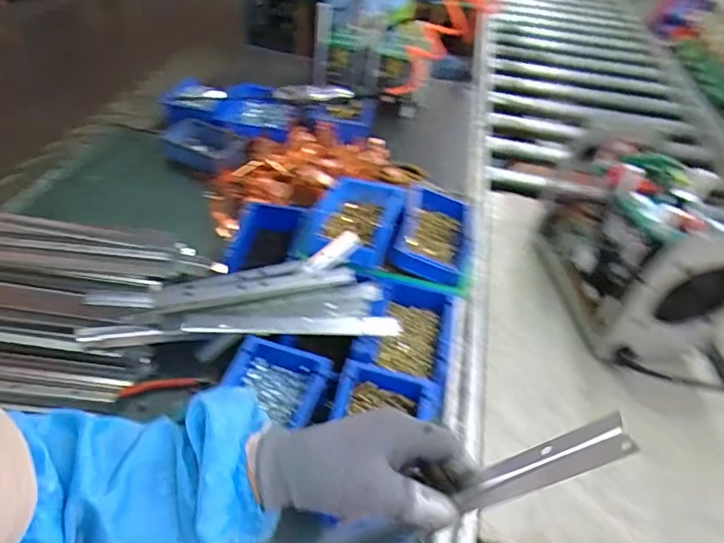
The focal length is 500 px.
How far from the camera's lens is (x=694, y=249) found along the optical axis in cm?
58.7

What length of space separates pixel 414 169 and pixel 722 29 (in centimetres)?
138.7

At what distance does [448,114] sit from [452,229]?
620 mm

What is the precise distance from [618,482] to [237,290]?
50.8 cm

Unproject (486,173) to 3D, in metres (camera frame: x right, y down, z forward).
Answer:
(0.278, -0.222, 1.129)

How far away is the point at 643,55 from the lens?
77.39 inches

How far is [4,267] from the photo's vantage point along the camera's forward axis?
64.1 centimetres

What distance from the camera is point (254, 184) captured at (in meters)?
0.90

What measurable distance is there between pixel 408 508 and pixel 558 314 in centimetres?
55.3

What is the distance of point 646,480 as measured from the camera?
593 mm

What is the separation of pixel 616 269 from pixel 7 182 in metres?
2.41

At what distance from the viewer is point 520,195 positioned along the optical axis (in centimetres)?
103.9

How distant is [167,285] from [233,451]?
1.355ft

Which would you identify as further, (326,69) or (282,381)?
(326,69)

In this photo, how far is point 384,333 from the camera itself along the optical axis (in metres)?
0.61

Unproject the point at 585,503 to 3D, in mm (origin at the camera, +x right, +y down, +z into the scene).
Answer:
(248, 259, 564)

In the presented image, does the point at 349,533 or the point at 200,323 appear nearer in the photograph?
the point at 349,533

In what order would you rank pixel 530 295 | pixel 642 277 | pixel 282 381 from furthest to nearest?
pixel 530 295 > pixel 642 277 > pixel 282 381

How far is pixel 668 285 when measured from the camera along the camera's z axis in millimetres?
611

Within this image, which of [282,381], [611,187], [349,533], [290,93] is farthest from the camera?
[290,93]

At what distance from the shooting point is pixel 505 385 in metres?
0.70

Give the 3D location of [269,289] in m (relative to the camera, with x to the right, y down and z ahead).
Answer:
(-0.121, 0.024, 0.636)

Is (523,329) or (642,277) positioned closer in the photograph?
(642,277)
